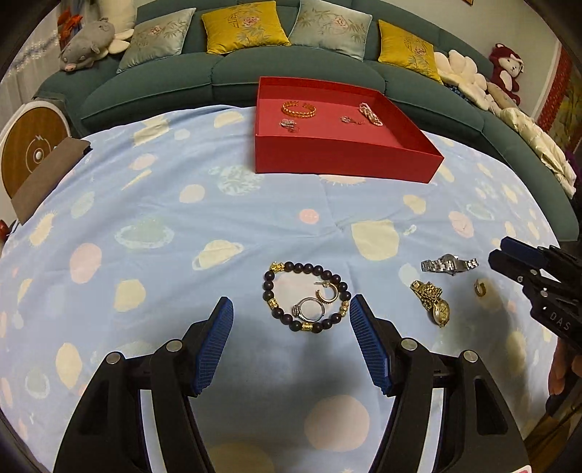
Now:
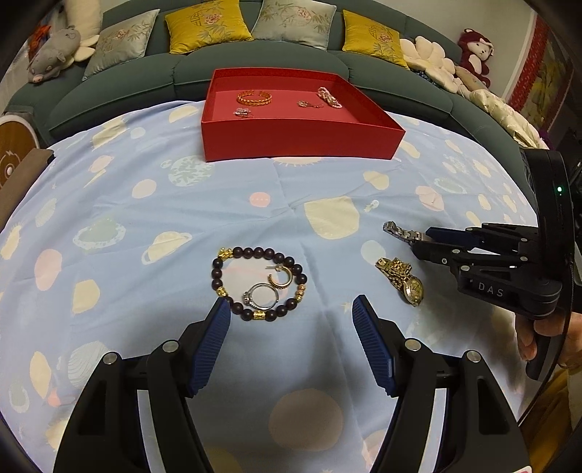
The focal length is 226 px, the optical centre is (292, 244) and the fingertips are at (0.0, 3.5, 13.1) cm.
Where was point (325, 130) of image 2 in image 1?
[370, 153]
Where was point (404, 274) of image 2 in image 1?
[434, 297]
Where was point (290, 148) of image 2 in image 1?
[336, 167]
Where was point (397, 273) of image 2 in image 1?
[429, 295]
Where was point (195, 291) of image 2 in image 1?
[246, 300]
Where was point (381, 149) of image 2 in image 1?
[419, 173]
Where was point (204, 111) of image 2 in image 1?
[254, 121]
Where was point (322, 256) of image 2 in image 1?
[365, 276]
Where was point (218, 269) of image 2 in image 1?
[270, 282]
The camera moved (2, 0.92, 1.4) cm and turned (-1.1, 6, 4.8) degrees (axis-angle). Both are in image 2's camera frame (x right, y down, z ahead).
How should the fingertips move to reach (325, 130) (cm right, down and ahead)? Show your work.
Match in image 1: (370, 153)
Lens distortion: too large to triangulate
Depth ≈ 21.4 cm
Right of the camera ≈ 3.5 cm
Down from the camera ≈ -11.9 cm
From the fingertips = (right, down, depth) - fingertips = (3.5, -11.9, 21.4) - (0.0, 3.5, 13.1) = (3.5, -15.4, 8.3) cm
Between the fingers? no
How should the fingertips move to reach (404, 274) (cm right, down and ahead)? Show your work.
Match in image 1: (434, 297)
Lens distortion: too large to triangulate
Depth ≈ 16.3 cm
Right of the camera ≈ 8.9 cm
Down from the camera ≈ 2.4 cm
From the fingertips = (right, down, depth) - fingertips = (8.9, 2.4, 16.3) - (0.0, 3.5, 13.1) = (8.9, -1.1, 3.2) cm
Between the fingers? no
